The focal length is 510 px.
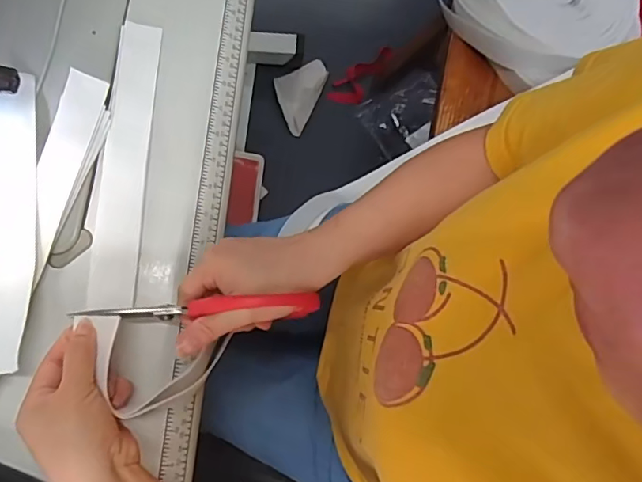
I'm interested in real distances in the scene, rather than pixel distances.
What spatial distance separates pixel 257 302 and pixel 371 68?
970 millimetres

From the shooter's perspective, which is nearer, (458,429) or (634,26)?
(458,429)

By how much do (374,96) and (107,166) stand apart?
91.0 centimetres

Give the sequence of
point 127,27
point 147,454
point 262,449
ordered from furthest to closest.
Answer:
1. point 262,449
2. point 127,27
3. point 147,454

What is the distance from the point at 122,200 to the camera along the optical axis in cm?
42.2

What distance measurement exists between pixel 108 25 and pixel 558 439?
467 millimetres

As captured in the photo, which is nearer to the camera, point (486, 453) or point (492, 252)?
point (486, 453)

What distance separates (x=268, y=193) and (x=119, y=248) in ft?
2.482

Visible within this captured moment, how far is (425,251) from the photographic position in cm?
34.0

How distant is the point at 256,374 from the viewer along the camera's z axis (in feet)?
1.832

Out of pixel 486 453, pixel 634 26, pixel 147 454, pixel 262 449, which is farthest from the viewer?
pixel 634 26

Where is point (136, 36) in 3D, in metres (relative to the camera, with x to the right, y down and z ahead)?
(-0.171, -0.190, 0.438)

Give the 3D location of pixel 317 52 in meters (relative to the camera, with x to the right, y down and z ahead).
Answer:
(-0.012, -0.500, 1.322)

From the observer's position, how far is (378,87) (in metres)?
1.225

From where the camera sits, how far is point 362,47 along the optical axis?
136.6 centimetres

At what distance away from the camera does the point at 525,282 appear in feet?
0.921

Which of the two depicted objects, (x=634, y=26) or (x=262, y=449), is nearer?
(x=262, y=449)

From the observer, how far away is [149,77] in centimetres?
42.7

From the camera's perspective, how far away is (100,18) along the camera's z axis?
0.446 meters

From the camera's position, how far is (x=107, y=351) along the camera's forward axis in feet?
1.174

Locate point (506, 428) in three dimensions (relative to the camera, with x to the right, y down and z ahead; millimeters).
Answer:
(84, 86, 261)

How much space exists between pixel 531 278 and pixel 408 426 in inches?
4.10

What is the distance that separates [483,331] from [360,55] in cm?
121.7
